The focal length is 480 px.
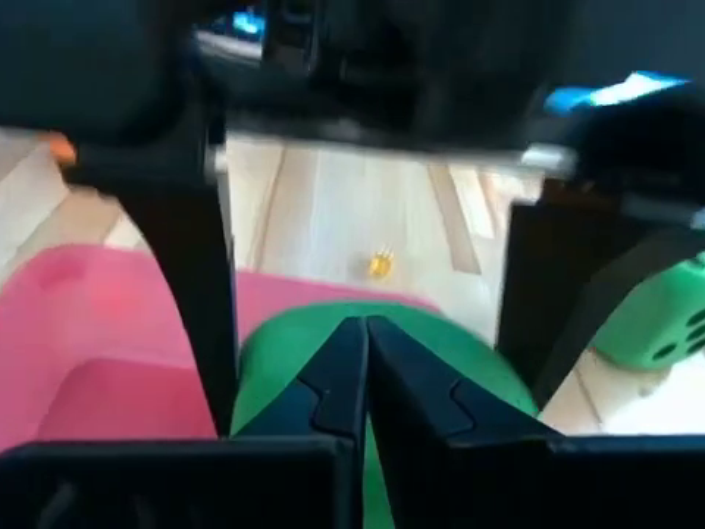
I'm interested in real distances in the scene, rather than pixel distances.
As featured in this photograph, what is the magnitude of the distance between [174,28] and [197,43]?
0.011 metres

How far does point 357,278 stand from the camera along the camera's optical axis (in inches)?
12.95

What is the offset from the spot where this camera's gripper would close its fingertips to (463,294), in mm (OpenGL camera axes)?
(73, -3, -234)

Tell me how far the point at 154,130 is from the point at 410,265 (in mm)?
282

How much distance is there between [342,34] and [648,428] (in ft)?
0.992

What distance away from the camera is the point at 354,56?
92 mm

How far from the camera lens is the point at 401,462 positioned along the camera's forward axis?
0.077 m

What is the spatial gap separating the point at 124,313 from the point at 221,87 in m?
0.167

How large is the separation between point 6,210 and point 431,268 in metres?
0.290

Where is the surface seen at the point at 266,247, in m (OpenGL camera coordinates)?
(-0.060, 0.012, -0.330)

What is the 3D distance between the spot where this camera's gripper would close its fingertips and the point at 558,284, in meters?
0.058

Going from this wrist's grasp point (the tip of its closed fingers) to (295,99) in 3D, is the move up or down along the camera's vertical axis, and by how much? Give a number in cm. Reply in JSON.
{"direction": "up", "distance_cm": 5.2}

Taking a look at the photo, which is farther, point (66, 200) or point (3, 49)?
point (66, 200)

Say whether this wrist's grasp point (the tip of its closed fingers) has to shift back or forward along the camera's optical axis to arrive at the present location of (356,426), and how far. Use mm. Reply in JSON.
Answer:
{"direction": "back", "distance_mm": 48}

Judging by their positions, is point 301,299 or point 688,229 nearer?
point 688,229

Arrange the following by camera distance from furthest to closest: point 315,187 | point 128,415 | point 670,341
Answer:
point 315,187 → point 670,341 → point 128,415

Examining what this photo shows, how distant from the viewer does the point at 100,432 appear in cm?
20.9

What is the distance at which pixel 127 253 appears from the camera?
205mm

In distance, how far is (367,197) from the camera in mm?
410

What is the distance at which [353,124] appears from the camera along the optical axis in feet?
0.346

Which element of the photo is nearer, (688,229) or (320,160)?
(688,229)

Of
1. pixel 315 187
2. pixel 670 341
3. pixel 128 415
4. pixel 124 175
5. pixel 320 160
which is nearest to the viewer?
pixel 124 175

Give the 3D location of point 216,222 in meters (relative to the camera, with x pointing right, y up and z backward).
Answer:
(-0.027, 0.008, -0.095)

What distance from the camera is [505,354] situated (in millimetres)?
150

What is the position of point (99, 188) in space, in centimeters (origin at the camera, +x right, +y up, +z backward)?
(-4.8, 1.4, -8.8)

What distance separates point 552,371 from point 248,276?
5.31 inches

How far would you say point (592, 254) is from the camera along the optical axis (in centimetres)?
12.5
